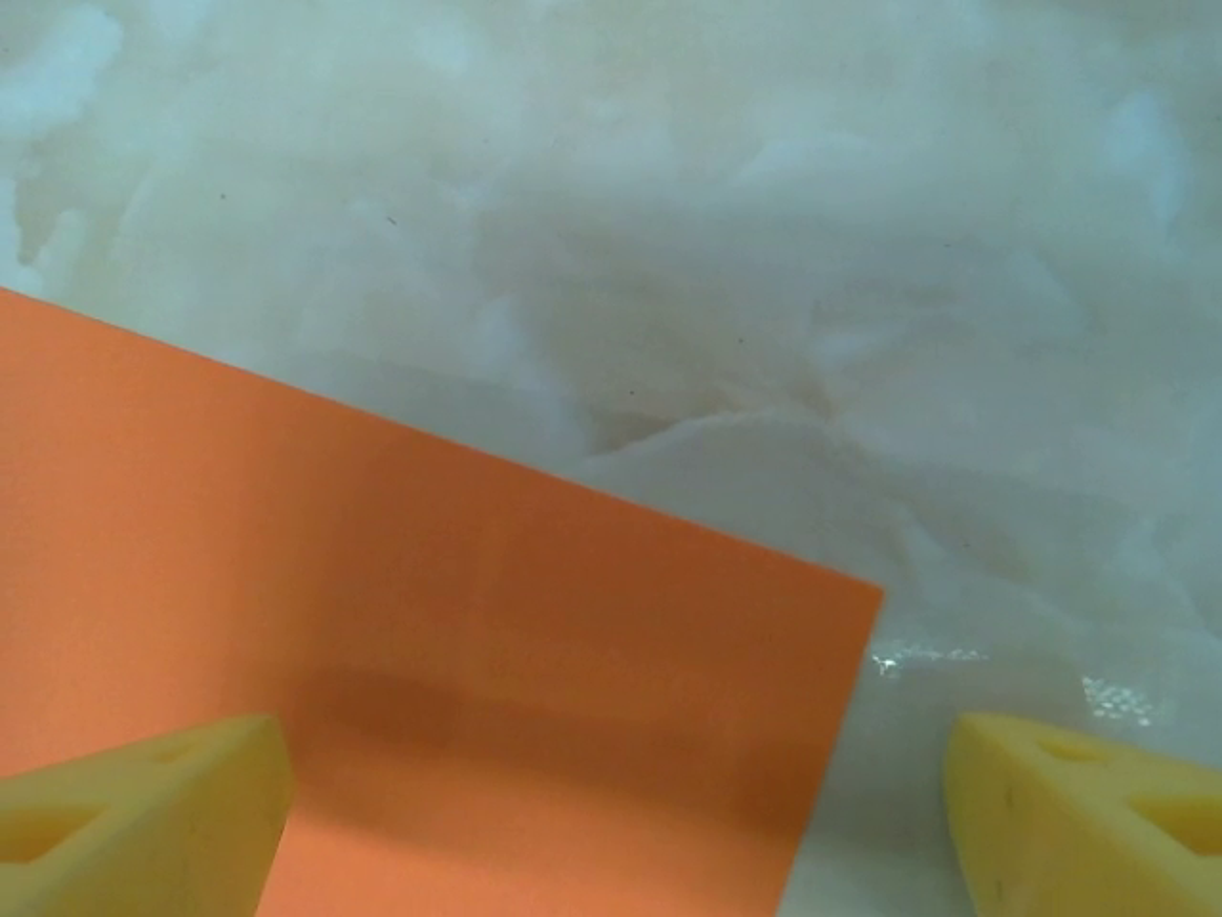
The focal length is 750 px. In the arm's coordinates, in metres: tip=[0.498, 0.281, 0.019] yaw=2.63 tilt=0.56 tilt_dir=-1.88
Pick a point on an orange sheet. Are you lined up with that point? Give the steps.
Orange sheet: pixel (558, 698)
Where the gripper would land: (622, 736)
Gap right in the picture ≈ -0.009 m
Gap up in the picture ≈ 0.005 m
Picture right, in the arm's axes = (cos(yaw), sin(yaw)) = (cos(2.63), sin(2.63)) = (-0.872, 0.490)
Picture up, in the arm's axes = (-sin(yaw), cos(yaw)) = (-0.490, -0.872)
Move = gap right × picture right + gap up × picture up = -0.009 × (-0.872, 0.490) + 0.005 × (-0.490, -0.872) = (0.005, -0.009) m
New position = tip + move = (0.498, 0.281) + (0.005, -0.009) = (0.503, 0.272) m
Length of the move = √(0.005² + (-0.009)²) = 0.010 m
Lined up (within 0.02 m)? 0.010 < 0.02, so yes
